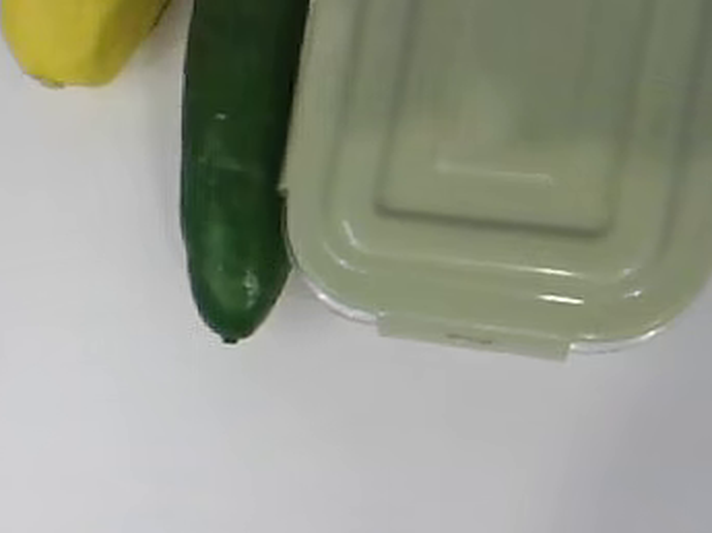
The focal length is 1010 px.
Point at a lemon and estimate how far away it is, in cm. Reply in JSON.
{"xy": [87, 5], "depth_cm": 29.5}
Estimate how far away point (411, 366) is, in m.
0.311
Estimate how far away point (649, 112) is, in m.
0.231
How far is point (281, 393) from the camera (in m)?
0.323
